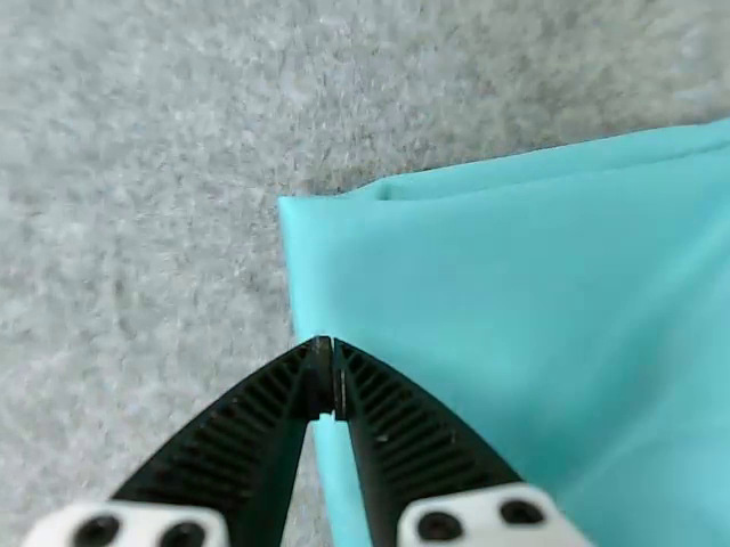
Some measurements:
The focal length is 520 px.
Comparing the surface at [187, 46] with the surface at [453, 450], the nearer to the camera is the surface at [453, 450].
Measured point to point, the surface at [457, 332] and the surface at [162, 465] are 9.1 centimetres apart.
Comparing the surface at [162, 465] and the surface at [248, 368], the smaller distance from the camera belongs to the surface at [162, 465].
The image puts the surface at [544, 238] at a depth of 15.2 centimetres.
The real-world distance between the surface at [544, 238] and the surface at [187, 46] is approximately 11.9 centimetres.
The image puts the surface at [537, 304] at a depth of 15.2 centimetres.
